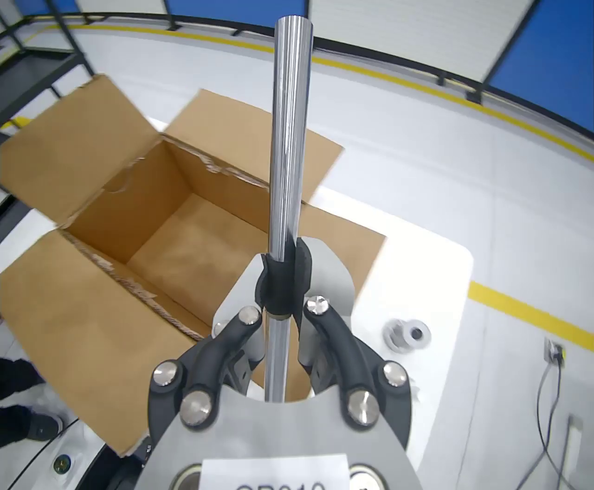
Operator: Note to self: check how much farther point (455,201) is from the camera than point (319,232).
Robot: 0.939 m.
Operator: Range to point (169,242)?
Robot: 0.470 m.
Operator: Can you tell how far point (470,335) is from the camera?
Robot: 0.927 m.
